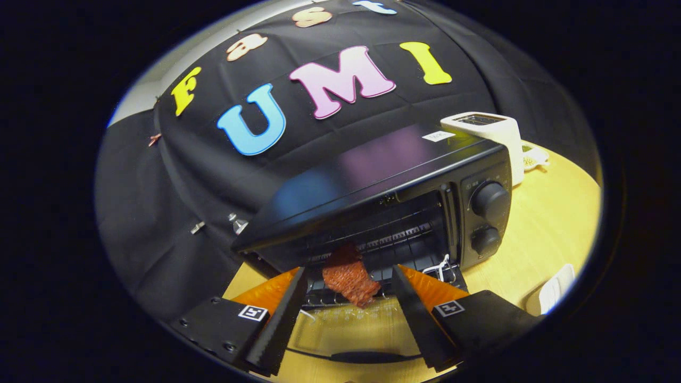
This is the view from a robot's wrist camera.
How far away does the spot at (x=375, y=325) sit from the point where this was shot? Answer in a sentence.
The depth of the spot at (x=375, y=325) is 173 mm.

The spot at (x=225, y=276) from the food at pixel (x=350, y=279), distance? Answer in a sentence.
The distance from the spot at (x=225, y=276) to the food at pixel (x=350, y=279) is 935 mm.

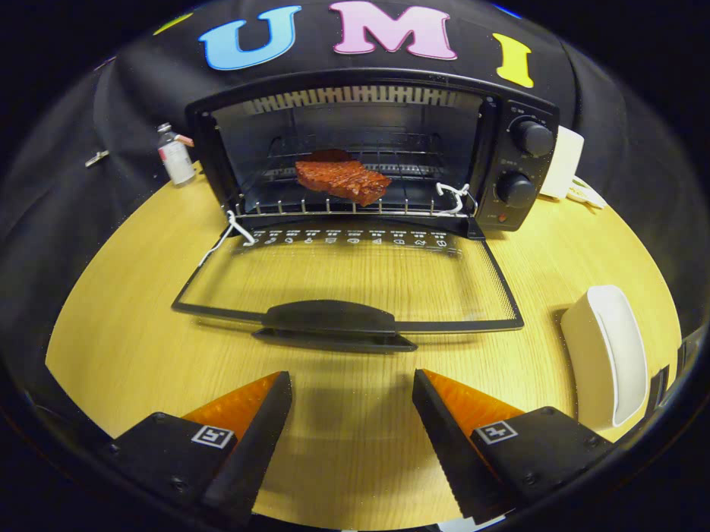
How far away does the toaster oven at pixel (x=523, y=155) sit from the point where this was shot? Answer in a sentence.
The depth of the toaster oven at pixel (x=523, y=155) is 162 mm.

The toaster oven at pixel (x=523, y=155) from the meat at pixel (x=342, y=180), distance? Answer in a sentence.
The distance from the toaster oven at pixel (x=523, y=155) to the meat at pixel (x=342, y=180) is 168 mm.

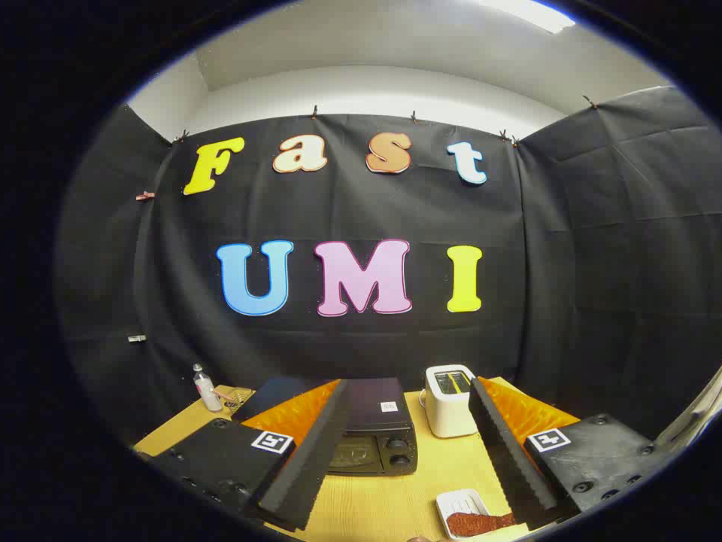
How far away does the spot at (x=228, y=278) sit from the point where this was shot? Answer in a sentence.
The depth of the spot at (x=228, y=278) is 884 mm.

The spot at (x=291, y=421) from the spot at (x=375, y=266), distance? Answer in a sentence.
The distance from the spot at (x=291, y=421) to the spot at (x=375, y=266) is 842 mm.

